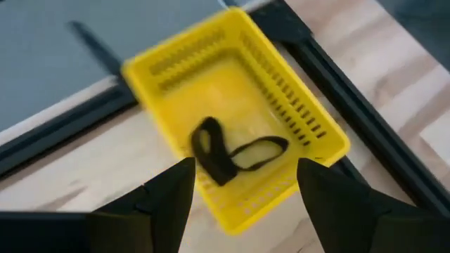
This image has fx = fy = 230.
Prompt: Can you work out the 3D position of the black clip relative to the camera? Please use x right, y up, z backward and give the numbers in centimetres.
Response: (-1.0, -2.1, -20.4)

